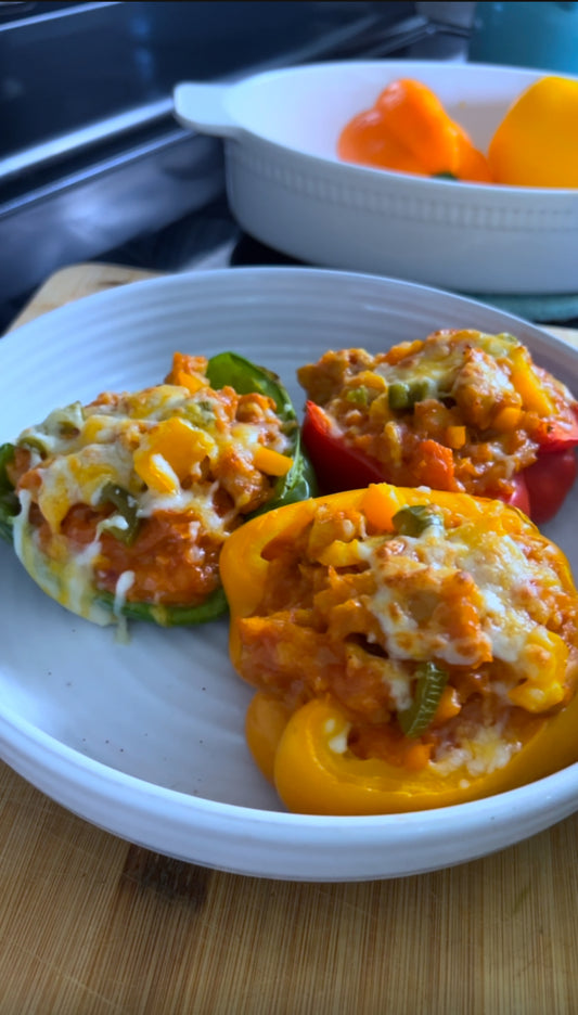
Going straight from the whole orange bell pepper at pixel x=412, y=137 to the baking dish handle at pixel x=204, y=108 covers 4.8 inches.
Going straight from the surface at x=176, y=736 to the surface at x=178, y=609 covers 2.1 inches.
Going straight from the surface at x=133, y=102 to the surface at x=381, y=511 covers 18.9 inches.
In this photo, of the baking dish handle at pixel x=204, y=108 and the surface at x=133, y=102, the more distant one is the surface at x=133, y=102.
The distance from the camera to the whole orange bell pepper at pixel x=412, y=137 is 28.4 inches.
The camera is separated from the surface at x=178, y=609 by 19.8 inches.
